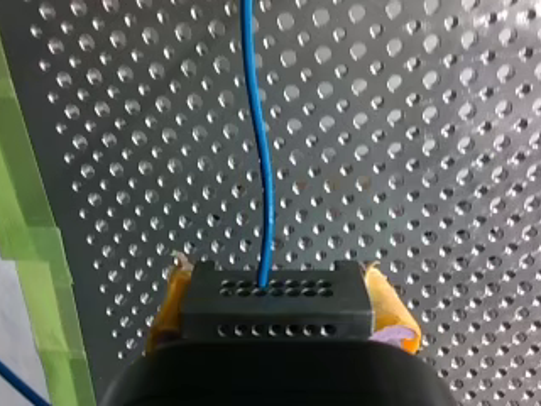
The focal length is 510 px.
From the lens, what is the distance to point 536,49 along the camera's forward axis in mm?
282

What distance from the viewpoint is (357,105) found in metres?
0.304

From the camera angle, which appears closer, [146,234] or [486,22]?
[486,22]

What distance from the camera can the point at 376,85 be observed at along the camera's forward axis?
29.8 centimetres

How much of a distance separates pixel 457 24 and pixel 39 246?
0.308 meters

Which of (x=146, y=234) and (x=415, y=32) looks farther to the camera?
(x=146, y=234)

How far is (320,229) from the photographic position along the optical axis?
13.34 inches

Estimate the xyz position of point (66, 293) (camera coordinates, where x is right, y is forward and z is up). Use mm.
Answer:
(-152, 378, -67)

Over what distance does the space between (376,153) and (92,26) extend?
18.5 centimetres

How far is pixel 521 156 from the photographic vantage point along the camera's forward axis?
12.06 inches

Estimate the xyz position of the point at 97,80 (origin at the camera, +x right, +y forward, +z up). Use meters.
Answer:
(-0.107, 0.317, 0.076)

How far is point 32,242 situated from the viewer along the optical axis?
1.196 ft

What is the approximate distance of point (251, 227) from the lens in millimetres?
341

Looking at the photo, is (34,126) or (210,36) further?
(34,126)

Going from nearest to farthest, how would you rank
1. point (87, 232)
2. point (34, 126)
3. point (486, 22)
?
point (486, 22) → point (34, 126) → point (87, 232)

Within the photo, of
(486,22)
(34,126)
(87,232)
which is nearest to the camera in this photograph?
(486,22)

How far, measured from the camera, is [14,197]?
1.156 feet

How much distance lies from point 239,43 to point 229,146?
0.062 m

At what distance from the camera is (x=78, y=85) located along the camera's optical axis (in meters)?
0.318

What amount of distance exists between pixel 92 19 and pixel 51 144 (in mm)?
86

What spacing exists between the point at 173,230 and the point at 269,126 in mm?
100

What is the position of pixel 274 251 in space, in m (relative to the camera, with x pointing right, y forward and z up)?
(0.003, 0.345, -0.033)

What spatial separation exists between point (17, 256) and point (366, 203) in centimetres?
25.2
